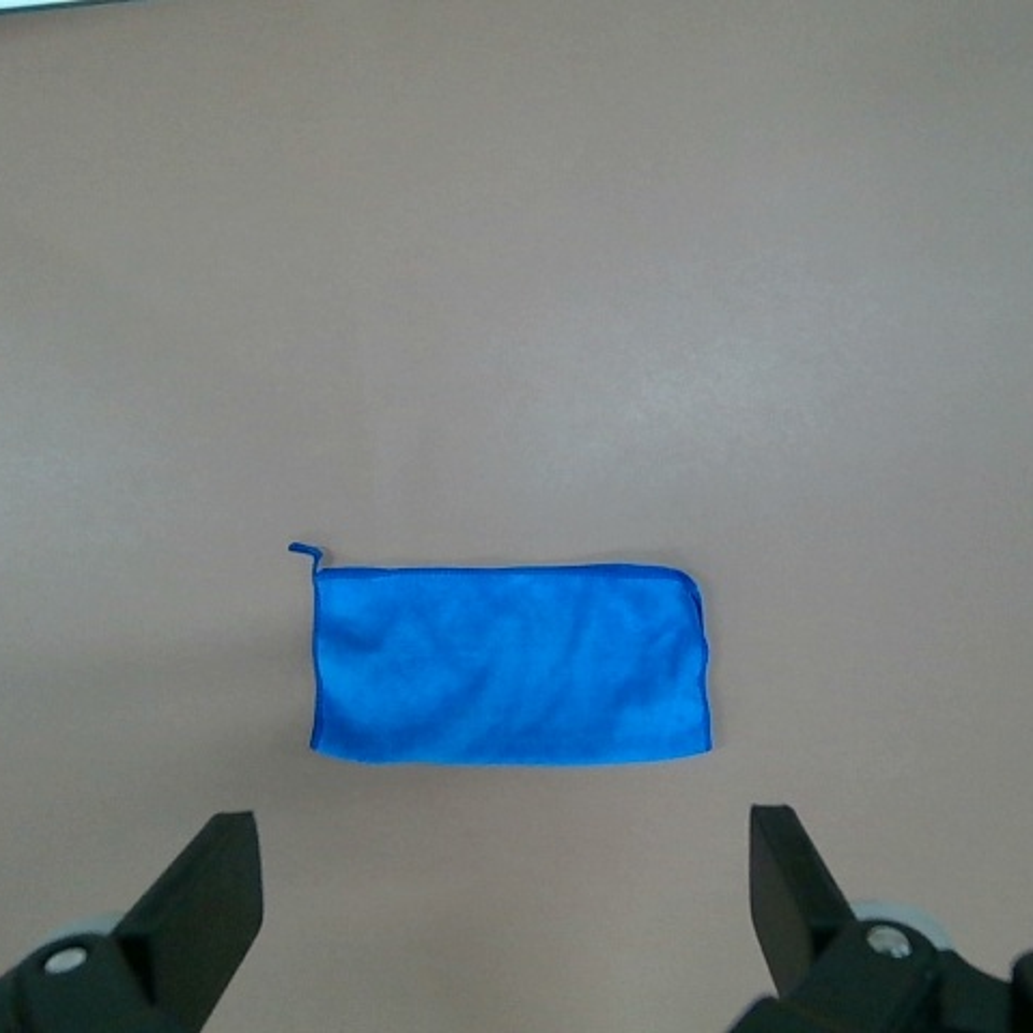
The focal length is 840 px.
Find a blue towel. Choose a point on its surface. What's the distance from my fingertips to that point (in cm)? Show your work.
Where the fingertips would meet: pixel (505, 823), depth ≈ 16.4 cm
Blue towel: pixel (448, 666), depth ≈ 61.9 cm
Ahead = object depth - fingertip depth = 61.9 - 16.4 = 45.5 cm
Right of the fingertips ≈ -7.2 cm
Down from the fingertips ≈ 4.9 cm
Straight-line distance = √(ahead² + right² + down²) = √(45.5² + (-7.2)² + 4.9²) = 46.3 cm
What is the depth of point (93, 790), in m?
0.63
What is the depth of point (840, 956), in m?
0.10
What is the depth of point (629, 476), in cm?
61.4
